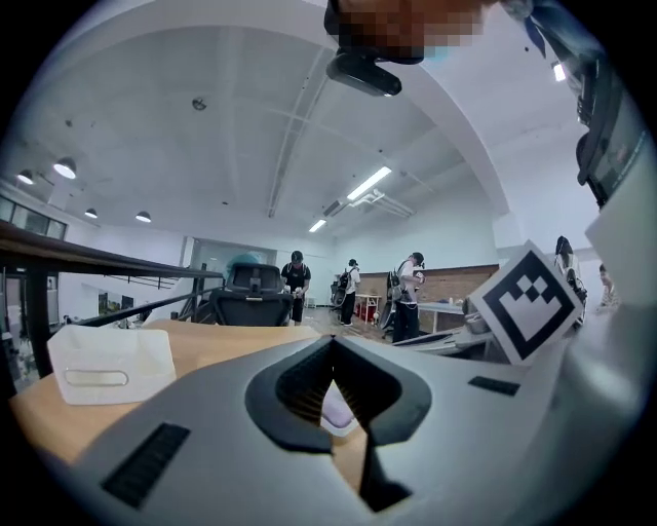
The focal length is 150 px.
Operator: What's the distance to the point at 368,155 from the camera position in centimetres? Spell it out.
Robot: Two hundred fifty-seven centimetres
Operator: Give me the range from the camera to the point at 468,208. Measure in centimetres. Spell it out.
Robot: Two hundred twenty centimetres
Operator: Compute the depth of the point at 193,231 in camera coordinates. Measure in centimetres. Spell it out.
Robot: Four hundred forty-five centimetres
Operator: How far from the point at 300,161 is the point at 193,231 in centimetres? Spell it out.
Robot: Four hundred sixty centimetres
Operator: What's the as-the-crow-flies distance from the point at 236,139 to the point at 366,154 in centimetres? Spell it out.
Robot: Two hundred fifty-nine centimetres
